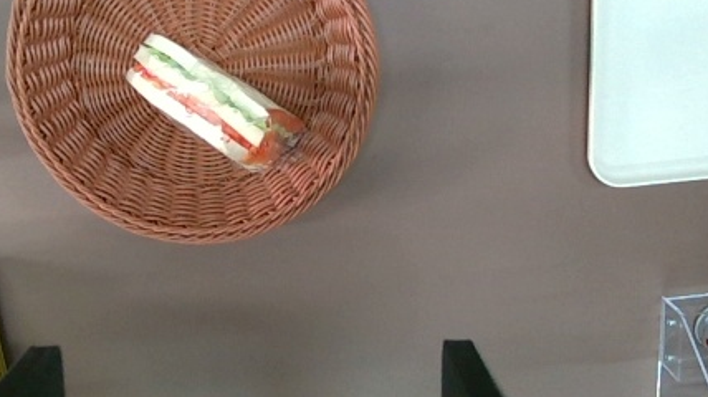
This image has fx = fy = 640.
Does hugging the right side of the frame give less or more clearance from the sandwich than hugging the left side?
(1) less (2) more
Answer:
(2) more
If the photo were rotated a quarter turn clockwise, would the sandwich end up nearer the bottom or top?
(1) bottom (2) top
Answer:
(2) top
